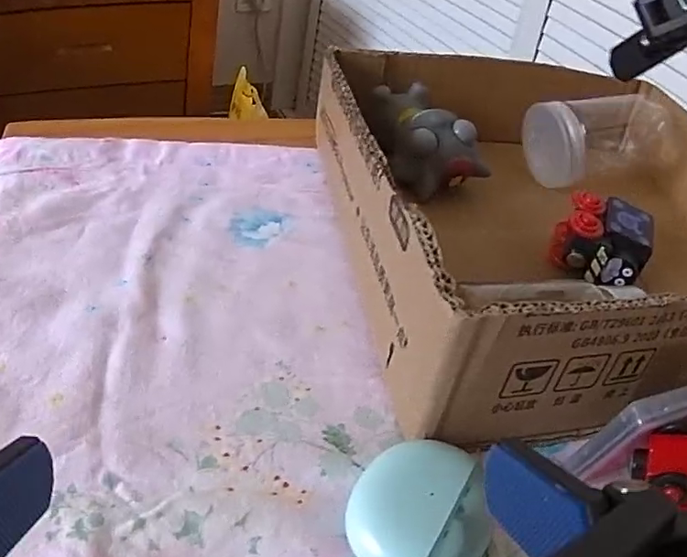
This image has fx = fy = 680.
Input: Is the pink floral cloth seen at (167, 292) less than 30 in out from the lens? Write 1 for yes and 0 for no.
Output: 1
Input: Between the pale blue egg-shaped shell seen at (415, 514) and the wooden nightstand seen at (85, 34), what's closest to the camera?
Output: The pale blue egg-shaped shell, I think.
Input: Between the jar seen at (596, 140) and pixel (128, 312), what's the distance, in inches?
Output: Somewhere around 11.9 in.
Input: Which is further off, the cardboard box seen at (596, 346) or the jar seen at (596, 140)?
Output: the jar
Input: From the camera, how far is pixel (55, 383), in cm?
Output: That's 25.8 cm.
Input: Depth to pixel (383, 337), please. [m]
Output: That's 0.288 m.
